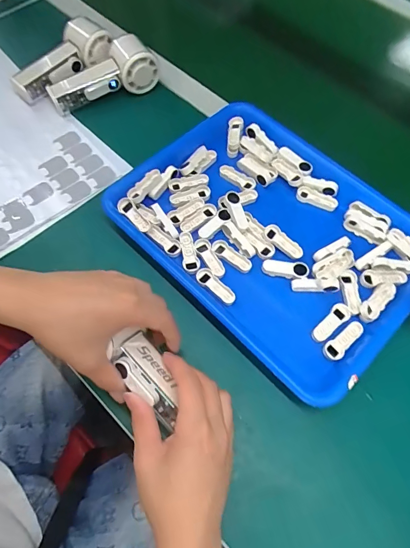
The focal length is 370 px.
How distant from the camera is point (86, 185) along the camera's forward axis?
0.474 metres

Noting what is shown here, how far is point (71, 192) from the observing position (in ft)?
1.528

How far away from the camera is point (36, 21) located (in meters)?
0.562

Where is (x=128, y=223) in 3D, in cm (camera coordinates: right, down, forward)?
(-8.8, -5.7, 43.0)

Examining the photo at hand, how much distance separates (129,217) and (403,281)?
0.321 metres

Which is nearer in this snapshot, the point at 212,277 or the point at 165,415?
the point at 165,415

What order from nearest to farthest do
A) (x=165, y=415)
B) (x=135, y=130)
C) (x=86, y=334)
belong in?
(x=86, y=334) → (x=165, y=415) → (x=135, y=130)

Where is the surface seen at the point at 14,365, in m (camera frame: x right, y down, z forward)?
(-0.277, 0.132, 0.542)

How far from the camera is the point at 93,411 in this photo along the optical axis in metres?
0.671

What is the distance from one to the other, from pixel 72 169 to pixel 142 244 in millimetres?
159

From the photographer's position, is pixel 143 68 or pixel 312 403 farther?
pixel 143 68

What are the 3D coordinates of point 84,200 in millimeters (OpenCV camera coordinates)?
(-149, -90, 461)

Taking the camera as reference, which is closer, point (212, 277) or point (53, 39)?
point (212, 277)

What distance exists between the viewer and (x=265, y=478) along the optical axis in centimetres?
34.1

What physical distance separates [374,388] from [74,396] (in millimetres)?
400

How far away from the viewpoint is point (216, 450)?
11.33 inches

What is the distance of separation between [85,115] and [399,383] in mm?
523

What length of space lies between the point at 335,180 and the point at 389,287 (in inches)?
5.79

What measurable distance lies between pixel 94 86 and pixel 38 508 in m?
0.551

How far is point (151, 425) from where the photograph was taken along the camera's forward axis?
30.5cm

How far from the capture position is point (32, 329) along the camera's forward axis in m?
0.282

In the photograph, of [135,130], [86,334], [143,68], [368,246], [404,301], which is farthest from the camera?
[135,130]

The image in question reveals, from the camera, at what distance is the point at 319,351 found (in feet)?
1.264
